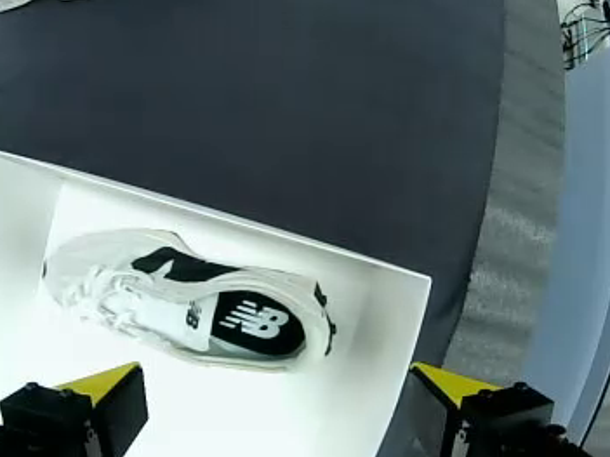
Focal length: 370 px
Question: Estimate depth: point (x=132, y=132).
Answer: 0.37 m

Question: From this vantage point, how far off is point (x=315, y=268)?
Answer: 0.38 m

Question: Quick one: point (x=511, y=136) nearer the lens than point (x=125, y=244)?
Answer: no

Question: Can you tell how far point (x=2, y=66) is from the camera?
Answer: 0.36 m

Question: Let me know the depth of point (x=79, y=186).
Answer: 0.36 m

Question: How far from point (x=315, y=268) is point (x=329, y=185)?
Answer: 0.09 m

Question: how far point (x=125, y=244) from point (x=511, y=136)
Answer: 0.47 m

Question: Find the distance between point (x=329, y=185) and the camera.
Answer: 0.39 m

